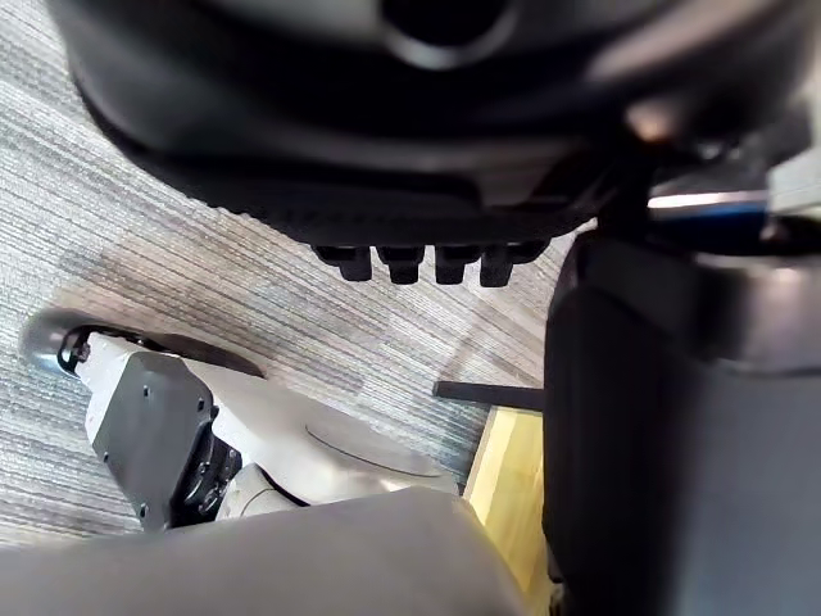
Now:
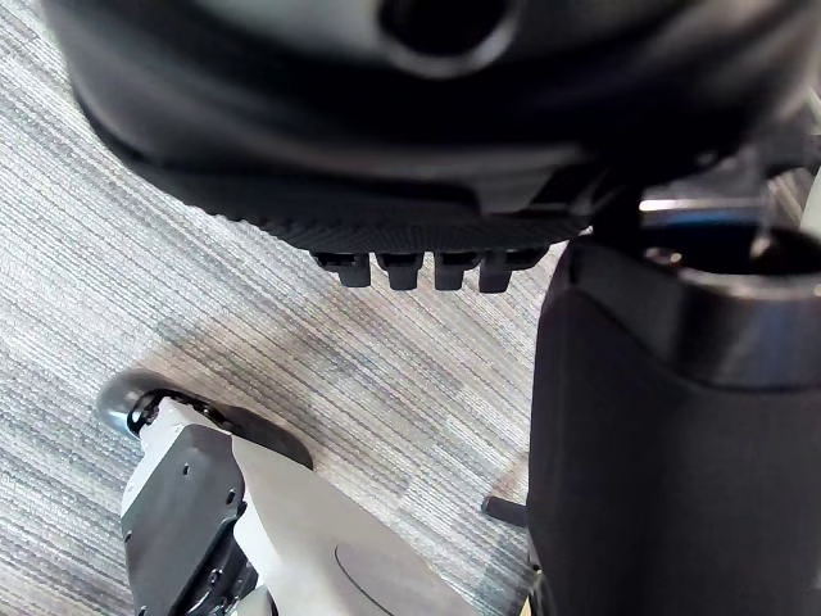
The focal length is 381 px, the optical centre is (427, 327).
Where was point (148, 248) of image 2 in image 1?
[21, 174]
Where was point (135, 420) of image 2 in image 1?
[66, 359]
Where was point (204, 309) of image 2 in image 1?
[106, 236]
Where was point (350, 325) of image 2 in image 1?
[274, 235]
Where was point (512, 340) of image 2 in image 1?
hidden
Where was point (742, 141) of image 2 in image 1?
on the gripper
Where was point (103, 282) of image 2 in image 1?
out of view
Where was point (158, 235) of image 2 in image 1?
[29, 158]
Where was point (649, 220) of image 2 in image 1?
moved
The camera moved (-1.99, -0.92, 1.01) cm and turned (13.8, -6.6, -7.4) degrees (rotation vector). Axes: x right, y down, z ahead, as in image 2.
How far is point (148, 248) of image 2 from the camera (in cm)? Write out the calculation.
Match in image 1: (21, 174)
Lens distortion: too large to triangulate
Depth ~ 35.6 cm
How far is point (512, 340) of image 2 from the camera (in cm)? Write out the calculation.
Match in image 1: hidden, so can't triangulate
Depth ~ 49.0 cm
